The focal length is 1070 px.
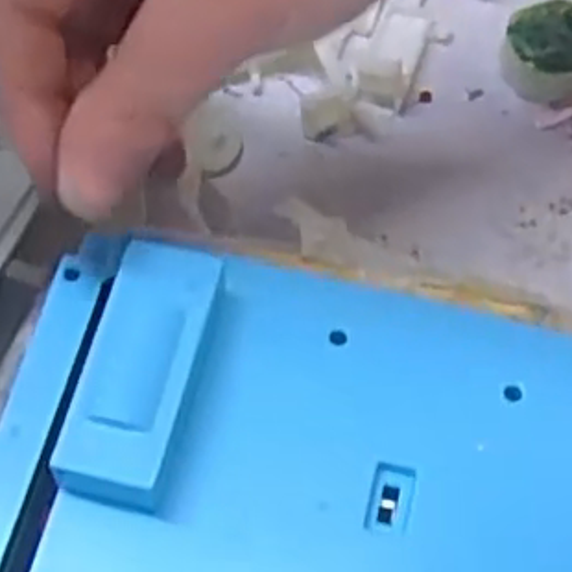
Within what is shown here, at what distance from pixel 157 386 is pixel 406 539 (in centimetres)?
6.7

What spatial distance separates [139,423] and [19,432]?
0.114 ft

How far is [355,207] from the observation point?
356mm

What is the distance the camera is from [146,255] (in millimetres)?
256

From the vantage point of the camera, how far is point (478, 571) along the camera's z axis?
238mm

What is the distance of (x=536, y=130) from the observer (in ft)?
1.227

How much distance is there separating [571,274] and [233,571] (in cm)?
16.9

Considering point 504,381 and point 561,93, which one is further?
point 561,93

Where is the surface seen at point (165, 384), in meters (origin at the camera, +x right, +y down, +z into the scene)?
(-0.027, 0.022, 0.239)

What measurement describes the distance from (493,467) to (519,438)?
10 mm

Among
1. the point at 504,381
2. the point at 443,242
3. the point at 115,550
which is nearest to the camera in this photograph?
the point at 115,550

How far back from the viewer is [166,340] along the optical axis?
0.245 meters

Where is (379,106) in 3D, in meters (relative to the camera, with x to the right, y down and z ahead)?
(0.032, -0.060, 0.375)

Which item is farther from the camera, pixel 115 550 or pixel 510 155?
pixel 510 155

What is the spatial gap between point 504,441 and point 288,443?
5.2cm

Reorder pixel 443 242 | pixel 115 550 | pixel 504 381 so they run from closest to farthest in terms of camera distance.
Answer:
pixel 115 550, pixel 504 381, pixel 443 242

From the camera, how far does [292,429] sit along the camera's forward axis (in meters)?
0.252

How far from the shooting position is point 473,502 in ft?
0.809

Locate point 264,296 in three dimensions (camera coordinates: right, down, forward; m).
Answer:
(-0.005, 0.003, 0.270)

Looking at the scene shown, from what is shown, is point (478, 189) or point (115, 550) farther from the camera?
point (478, 189)

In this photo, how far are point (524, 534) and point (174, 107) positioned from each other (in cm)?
12.5

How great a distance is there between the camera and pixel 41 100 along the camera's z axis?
0.240m

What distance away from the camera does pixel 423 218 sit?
0.355 m
